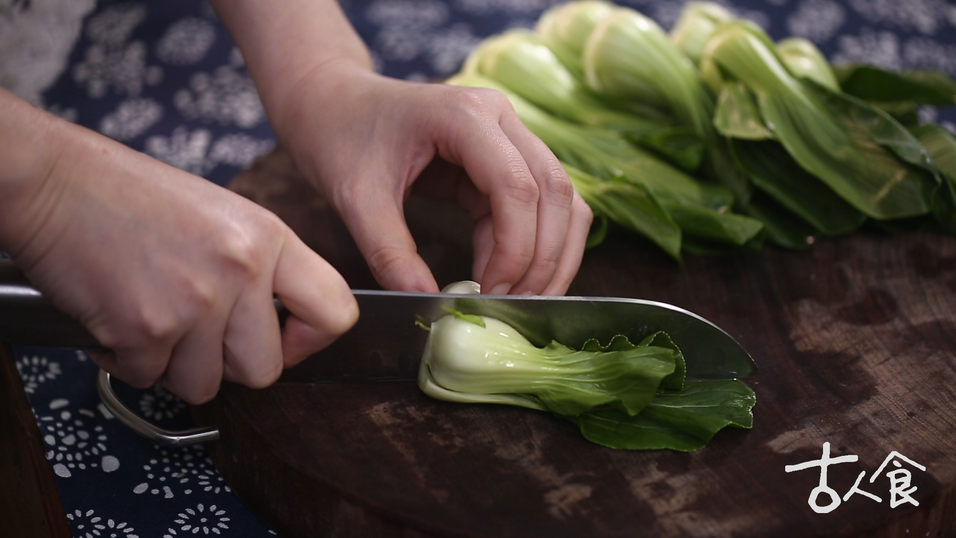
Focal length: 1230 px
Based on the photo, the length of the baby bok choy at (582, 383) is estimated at 15 centimetres.
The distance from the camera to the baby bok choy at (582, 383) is 55 centimetres.
